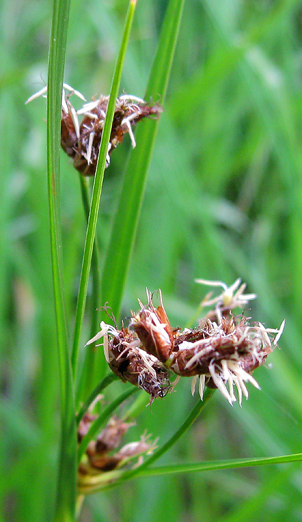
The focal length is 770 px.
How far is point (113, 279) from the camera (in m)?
0.133
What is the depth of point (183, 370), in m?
0.106
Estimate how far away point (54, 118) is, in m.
0.100
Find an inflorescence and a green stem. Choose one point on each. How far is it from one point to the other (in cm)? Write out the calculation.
Inflorescence: pixel (191, 348), depth: about 10.6 cm
Green stem: pixel (96, 298), depth: about 12.4 cm
Gap across the image: about 1.6 cm
Depth gap = 12.4 - 10.6 = 1.8 cm
Distance = sqrt(gap across the image^2 + depth gap^2) = sqrt(1.6^2 + 1.8^2) = 2.4 cm
